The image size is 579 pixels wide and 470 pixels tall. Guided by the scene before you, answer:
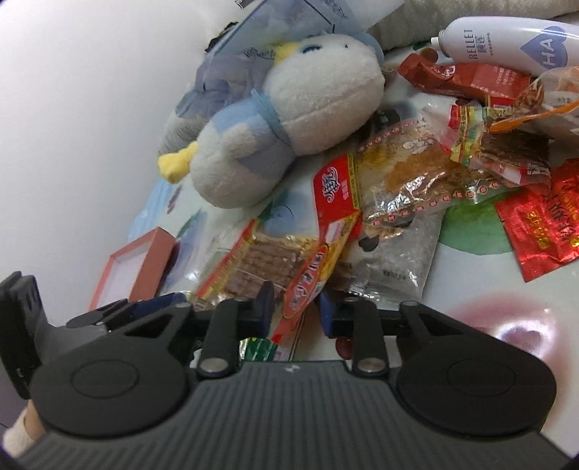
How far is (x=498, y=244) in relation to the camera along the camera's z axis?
0.403ft

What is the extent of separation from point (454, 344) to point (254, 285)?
16.5 centimetres

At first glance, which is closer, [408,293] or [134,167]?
[408,293]

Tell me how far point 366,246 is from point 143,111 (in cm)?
137.3

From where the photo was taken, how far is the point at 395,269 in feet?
0.457

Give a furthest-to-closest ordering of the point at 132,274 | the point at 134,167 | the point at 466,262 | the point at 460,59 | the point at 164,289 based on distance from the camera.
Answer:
the point at 134,167 → the point at 132,274 → the point at 164,289 → the point at 460,59 → the point at 466,262

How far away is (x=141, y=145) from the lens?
109.8 centimetres

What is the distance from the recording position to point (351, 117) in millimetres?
216

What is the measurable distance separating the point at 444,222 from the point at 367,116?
125mm

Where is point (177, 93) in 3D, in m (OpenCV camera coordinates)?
(-0.655, -0.737, 1.295)

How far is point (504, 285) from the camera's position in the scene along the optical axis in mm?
110

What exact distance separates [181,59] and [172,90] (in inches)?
10.87

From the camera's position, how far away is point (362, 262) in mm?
156

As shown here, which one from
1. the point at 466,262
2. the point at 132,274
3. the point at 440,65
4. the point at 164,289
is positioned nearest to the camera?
the point at 466,262

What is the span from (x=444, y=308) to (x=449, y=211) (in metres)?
0.065

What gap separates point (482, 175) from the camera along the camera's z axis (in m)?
0.135

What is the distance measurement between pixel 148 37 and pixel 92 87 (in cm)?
53.4

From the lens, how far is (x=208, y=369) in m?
0.055

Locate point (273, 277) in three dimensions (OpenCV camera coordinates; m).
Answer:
(-0.015, 0.040, 0.200)

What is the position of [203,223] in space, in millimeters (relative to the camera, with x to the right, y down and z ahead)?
(-122, -1, 353)

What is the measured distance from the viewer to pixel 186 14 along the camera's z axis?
1363mm

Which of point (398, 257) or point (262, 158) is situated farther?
point (262, 158)

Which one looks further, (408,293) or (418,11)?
(418,11)
